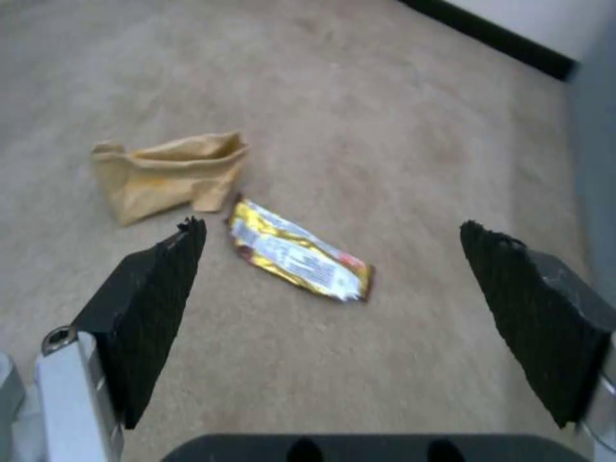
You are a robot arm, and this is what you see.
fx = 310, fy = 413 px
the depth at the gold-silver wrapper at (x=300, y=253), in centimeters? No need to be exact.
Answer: 41
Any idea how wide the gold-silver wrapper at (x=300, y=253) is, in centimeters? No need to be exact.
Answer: 7
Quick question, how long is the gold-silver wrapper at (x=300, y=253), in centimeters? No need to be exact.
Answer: 20
